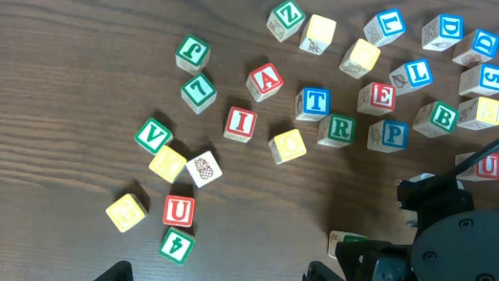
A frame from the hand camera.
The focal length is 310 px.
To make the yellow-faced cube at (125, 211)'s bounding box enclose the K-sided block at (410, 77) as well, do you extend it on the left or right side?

right

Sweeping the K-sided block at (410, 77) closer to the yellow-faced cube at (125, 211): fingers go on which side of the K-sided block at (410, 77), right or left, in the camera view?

right

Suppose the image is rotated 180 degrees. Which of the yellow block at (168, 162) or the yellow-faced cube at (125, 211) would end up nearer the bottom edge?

the yellow block

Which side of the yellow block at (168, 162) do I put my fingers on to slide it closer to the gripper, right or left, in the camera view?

left

